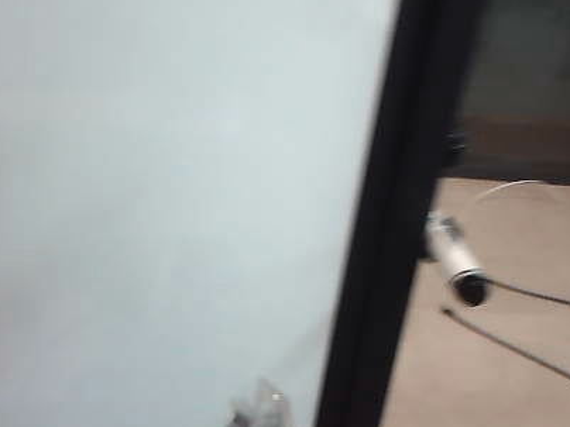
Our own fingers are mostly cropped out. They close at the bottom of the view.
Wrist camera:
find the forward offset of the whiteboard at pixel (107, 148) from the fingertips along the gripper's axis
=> 0.190 metres
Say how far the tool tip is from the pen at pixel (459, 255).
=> 0.217 metres
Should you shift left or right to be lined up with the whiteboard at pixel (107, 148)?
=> Left
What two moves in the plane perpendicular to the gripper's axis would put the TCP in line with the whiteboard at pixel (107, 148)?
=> 0.089 metres to the left / 0.061 metres down
